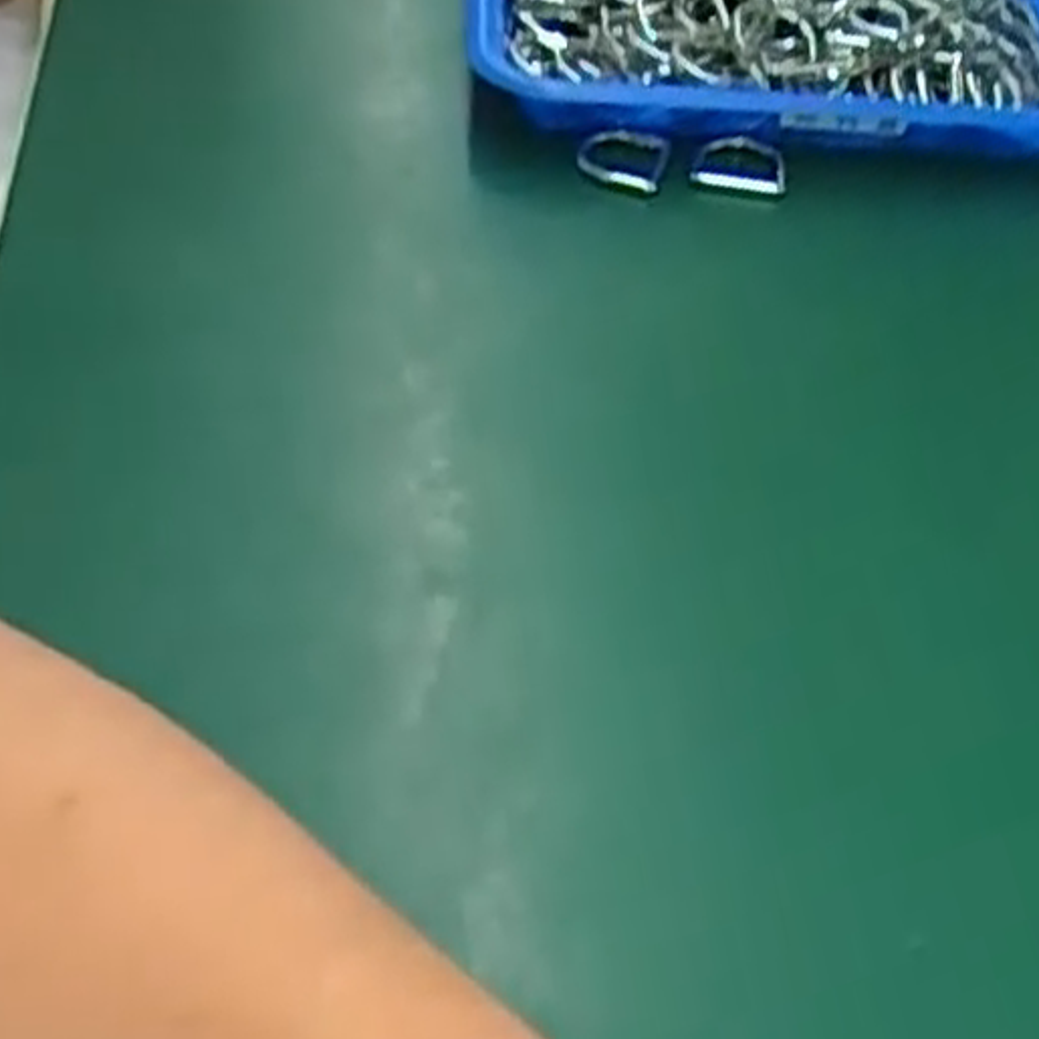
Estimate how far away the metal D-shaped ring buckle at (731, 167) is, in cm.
53.8
